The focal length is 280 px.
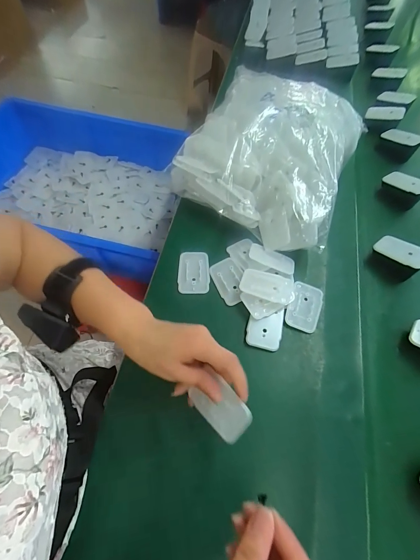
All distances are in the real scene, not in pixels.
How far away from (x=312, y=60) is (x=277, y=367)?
64.5 cm

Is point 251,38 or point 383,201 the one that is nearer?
point 383,201

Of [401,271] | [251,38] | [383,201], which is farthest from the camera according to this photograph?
[251,38]

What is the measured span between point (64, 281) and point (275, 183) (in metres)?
0.31

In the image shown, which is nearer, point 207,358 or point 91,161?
point 207,358

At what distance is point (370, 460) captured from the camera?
313mm

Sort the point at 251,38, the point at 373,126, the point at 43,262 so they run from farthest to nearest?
the point at 251,38, the point at 373,126, the point at 43,262

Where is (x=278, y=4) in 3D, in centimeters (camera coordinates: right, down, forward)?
(16.0, -64.9, 67.1)

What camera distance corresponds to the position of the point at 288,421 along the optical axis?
0.34m

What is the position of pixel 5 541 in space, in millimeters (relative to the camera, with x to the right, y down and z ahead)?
(-118, 151, 164)

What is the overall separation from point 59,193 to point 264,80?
54.7cm

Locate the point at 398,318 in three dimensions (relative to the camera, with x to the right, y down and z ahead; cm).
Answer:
(26.5, 5.5, 40.0)

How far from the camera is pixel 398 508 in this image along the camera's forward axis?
302mm

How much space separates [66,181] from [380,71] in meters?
0.77

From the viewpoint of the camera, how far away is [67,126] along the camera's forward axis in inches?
29.17

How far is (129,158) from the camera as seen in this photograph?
2.608 feet

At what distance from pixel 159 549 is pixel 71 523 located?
90 millimetres

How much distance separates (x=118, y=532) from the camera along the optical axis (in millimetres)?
284

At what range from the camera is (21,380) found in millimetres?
194

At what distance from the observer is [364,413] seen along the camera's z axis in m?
0.33

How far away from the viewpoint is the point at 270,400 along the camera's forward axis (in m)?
0.35

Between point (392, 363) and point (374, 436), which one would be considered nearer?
point (374, 436)

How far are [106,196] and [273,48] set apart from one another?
0.51 metres
